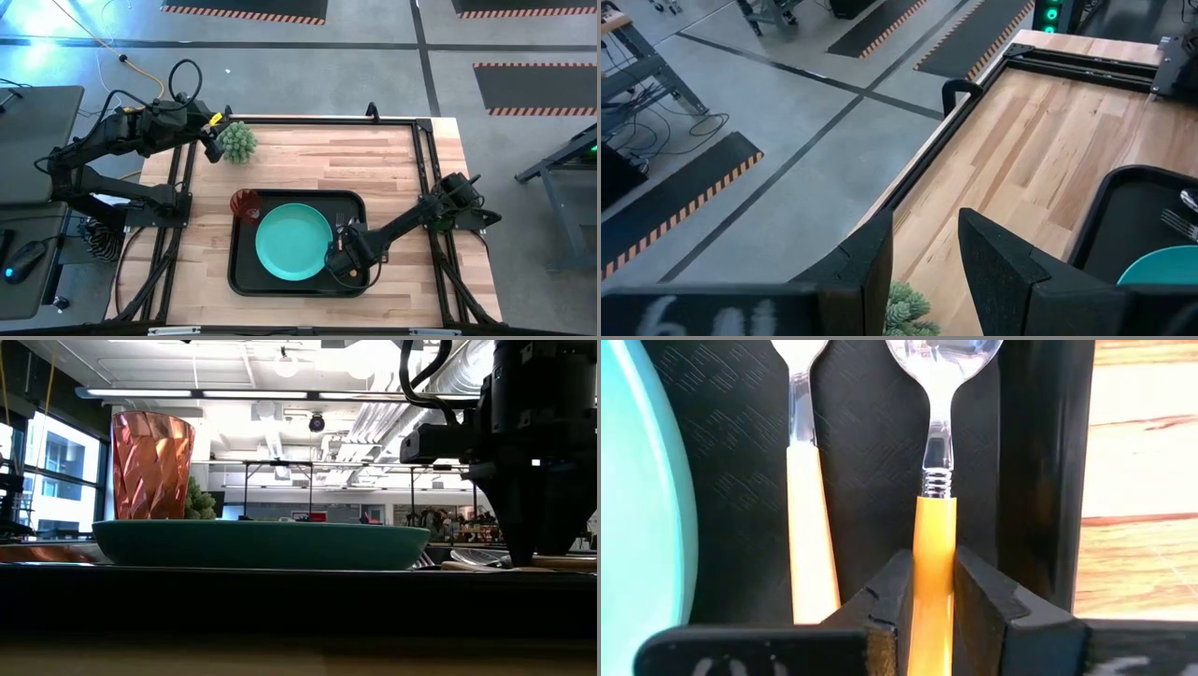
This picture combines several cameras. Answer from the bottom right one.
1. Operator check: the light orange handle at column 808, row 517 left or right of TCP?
left
